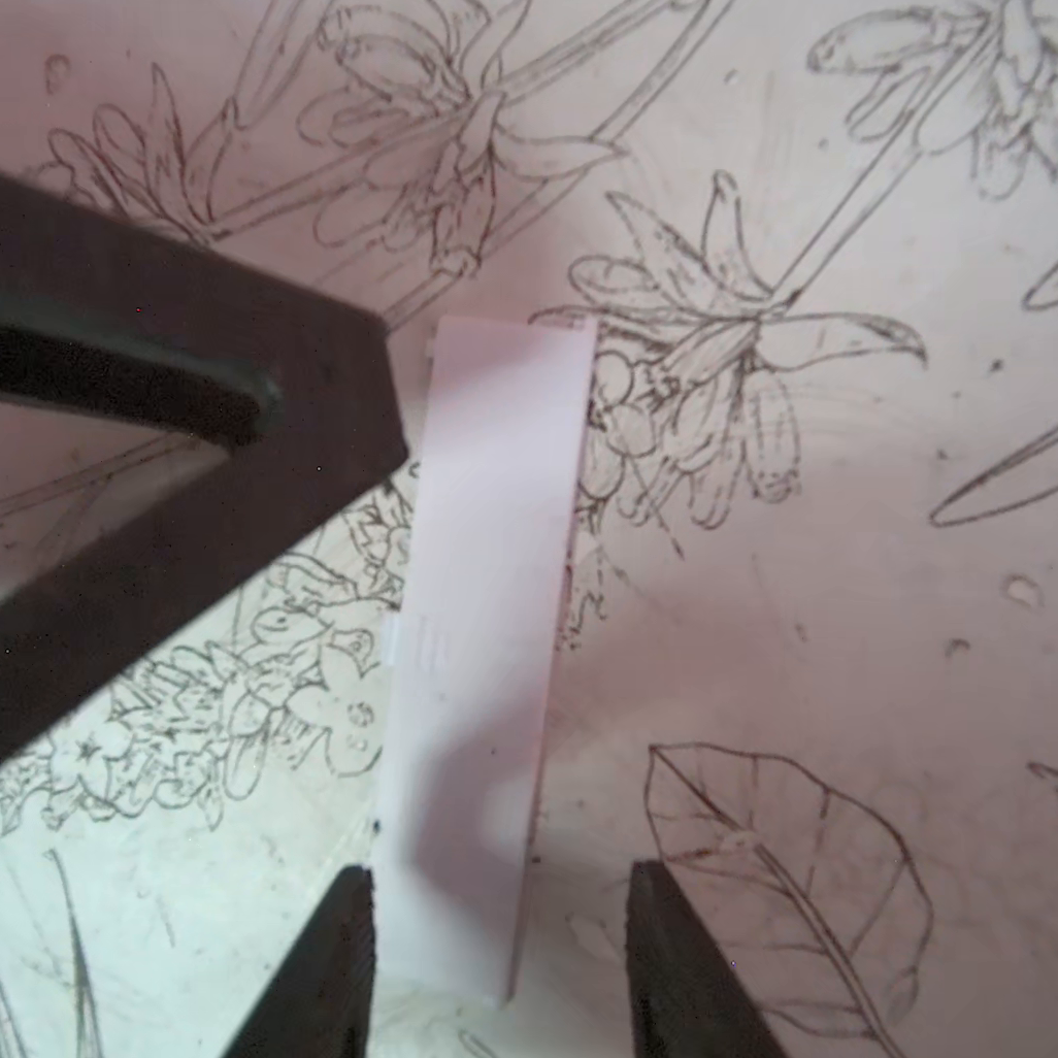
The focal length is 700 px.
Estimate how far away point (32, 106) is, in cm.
12.6
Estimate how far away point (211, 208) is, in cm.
11.8
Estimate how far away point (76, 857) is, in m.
0.124
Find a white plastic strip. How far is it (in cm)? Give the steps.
Location: (511, 375)
Edges: (431, 985), (516, 324)
Apparent size = sqrt((516 - 431)**2 + (985 - 324)**2) = 666 px
Actual size ~ 9.8 cm
Distance from the camera = focal length * actual size / apparent size = 700 * 9.8 / 666 = 10.3 cm
